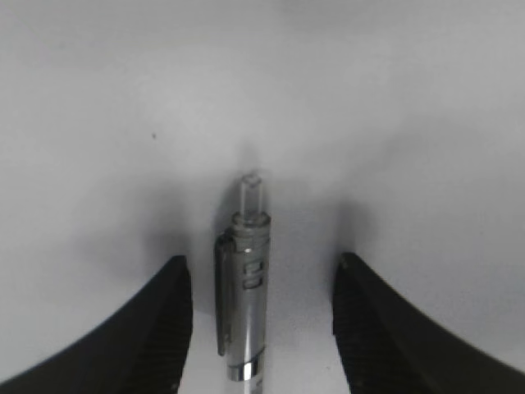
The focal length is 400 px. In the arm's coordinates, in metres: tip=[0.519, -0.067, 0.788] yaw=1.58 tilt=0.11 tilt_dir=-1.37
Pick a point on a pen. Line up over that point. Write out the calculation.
Pen: at (247, 304)
Going straight down, the gripper lands at: (260, 265)
Gap right in the picture ≈ -0.003 m
Gap up in the picture ≈ -0.006 m
Picture right, in the arm's axes = (cos(yaw), sin(yaw)) = (cos(1.58), sin(1.58)) = (-0.009, 1.000)
Picture up, in the arm's axes = (-sin(yaw), cos(yaw)) = (-1.000, -0.009)
Move = gap right · picture right + gap up · picture up = -0.003 · (-0.009, 1.000) + (-0.006) · (-1.000, -0.009) = (0.006, -0.003) m
Goal = tip + move = (0.519, -0.067) + (0.006, -0.003) = (0.525, -0.070) m
Length of the move = √(0.006² + (-0.003)²) = 0.007 m
Lined up to begin with (within 0.02 m)? 0.007 < 0.02, so yes
